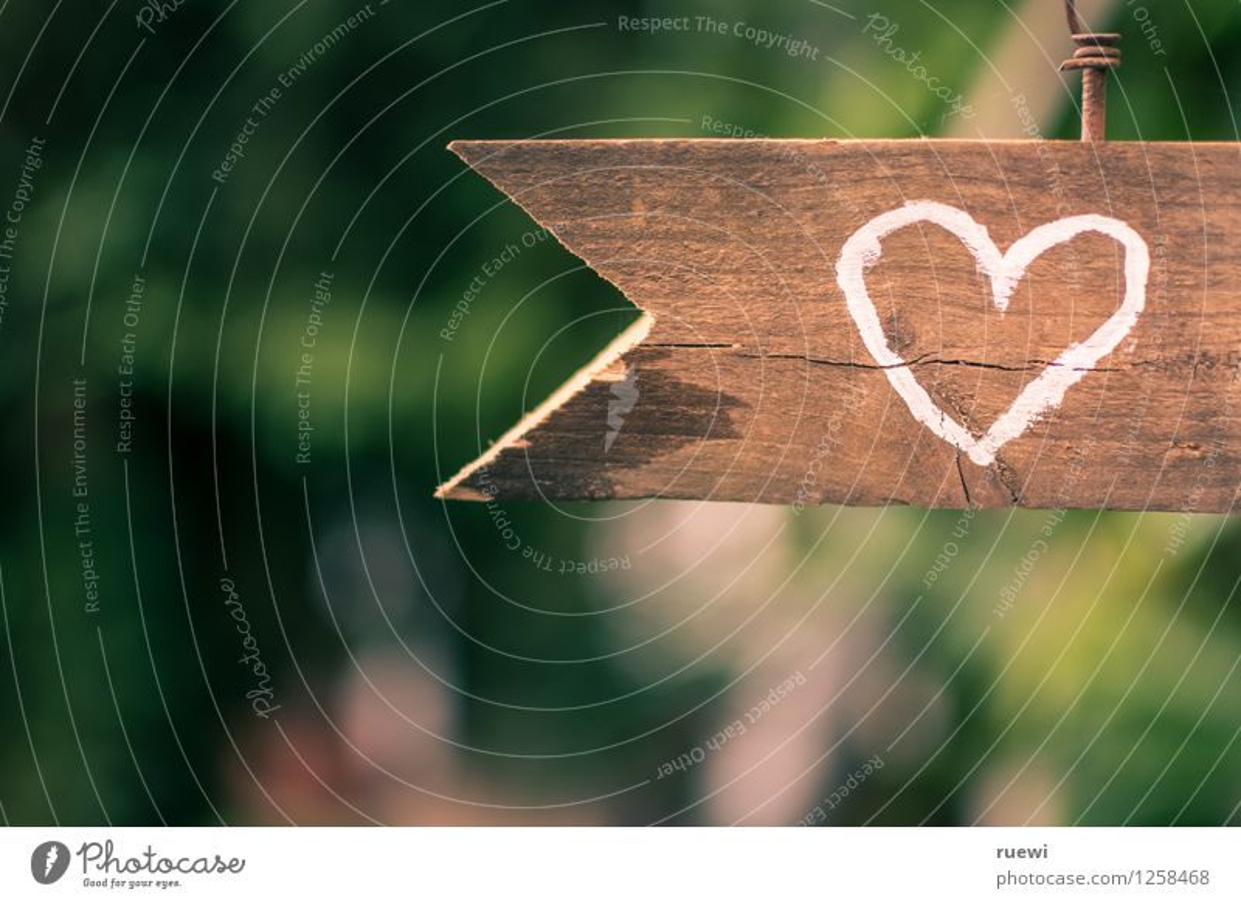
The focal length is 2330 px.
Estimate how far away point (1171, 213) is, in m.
0.634
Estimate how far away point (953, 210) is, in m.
0.629
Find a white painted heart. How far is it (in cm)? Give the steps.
Location: (1001, 290)
Edge pixels: (849, 309), (1137, 315)
Span in the image = sqrt((1137 - 849)^2 + (315 - 309)^2) = 288 px
True span ≈ 7.8 cm
Distance = focal length * true span / span in the image = 2330 * 7.8 / 288 = 63.1 cm
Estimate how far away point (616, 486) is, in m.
0.613
